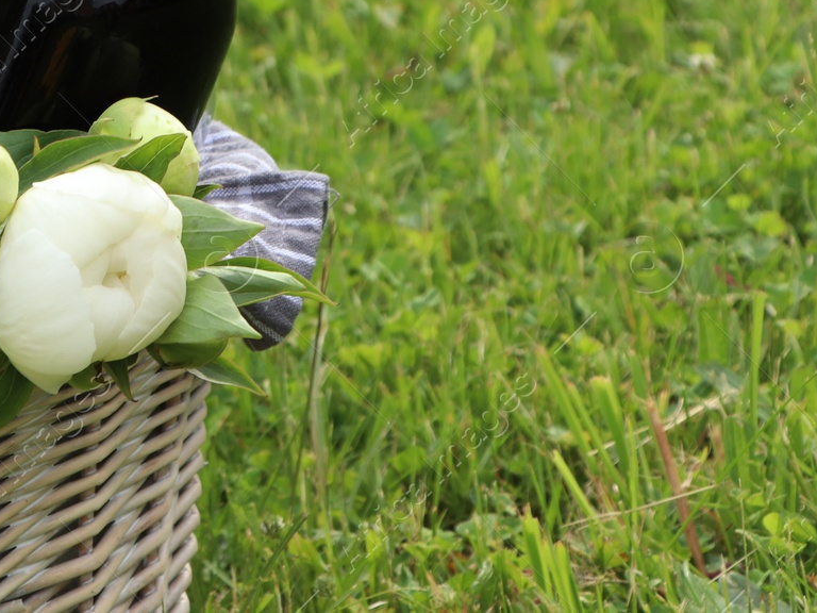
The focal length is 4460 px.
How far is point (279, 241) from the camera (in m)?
1.300
